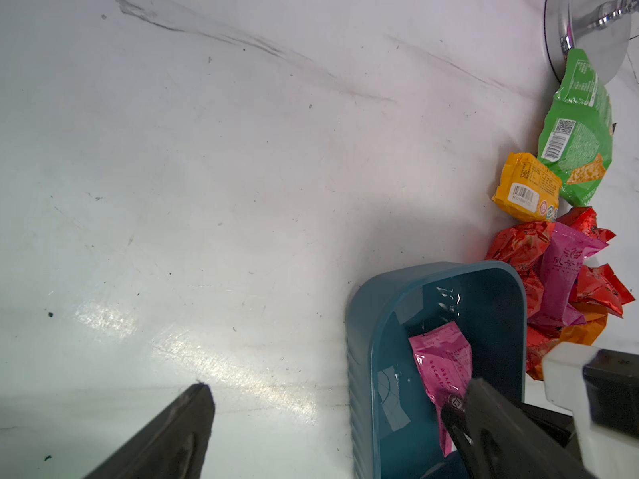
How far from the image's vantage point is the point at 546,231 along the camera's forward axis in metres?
0.28

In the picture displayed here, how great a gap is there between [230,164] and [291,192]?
4.8 cm

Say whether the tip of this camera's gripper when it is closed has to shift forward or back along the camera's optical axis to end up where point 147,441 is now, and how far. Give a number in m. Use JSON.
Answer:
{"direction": "back", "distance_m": 0.028}

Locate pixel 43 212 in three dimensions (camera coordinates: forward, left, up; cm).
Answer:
(15.3, 15.5, 1.4)

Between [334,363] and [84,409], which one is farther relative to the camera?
[334,363]

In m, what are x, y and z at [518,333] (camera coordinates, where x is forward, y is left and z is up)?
(0.238, -0.179, -0.079)

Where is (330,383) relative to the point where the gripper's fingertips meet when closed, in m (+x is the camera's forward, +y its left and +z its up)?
(0.144, -0.008, -0.070)

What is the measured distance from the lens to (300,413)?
0.23m

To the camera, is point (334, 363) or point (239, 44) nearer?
point (239, 44)

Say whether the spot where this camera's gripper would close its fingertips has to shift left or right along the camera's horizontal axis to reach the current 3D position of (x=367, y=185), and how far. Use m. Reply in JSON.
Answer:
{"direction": "right", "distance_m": 0.040}

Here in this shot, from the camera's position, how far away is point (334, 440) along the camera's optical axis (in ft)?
0.81

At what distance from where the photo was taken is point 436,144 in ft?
0.84

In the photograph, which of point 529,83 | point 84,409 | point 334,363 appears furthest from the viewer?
point 529,83

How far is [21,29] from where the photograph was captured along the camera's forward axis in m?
0.14

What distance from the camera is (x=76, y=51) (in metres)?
0.15

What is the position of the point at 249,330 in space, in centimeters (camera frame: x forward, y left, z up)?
(20.5, 5.3, -6.5)

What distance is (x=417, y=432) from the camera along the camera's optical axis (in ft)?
0.92

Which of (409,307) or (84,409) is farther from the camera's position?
(409,307)

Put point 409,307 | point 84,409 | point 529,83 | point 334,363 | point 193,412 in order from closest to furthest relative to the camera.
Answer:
point 193,412
point 84,409
point 334,363
point 409,307
point 529,83

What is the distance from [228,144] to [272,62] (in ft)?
0.21

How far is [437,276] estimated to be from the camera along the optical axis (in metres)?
0.19

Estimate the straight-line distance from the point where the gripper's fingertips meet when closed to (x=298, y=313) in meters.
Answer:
0.13

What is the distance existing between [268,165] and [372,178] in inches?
3.56

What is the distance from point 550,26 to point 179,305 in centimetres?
46.6

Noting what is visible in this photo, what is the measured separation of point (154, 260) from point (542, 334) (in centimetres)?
38.4

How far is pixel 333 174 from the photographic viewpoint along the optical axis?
0.22 m

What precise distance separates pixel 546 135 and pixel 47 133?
16.78 inches
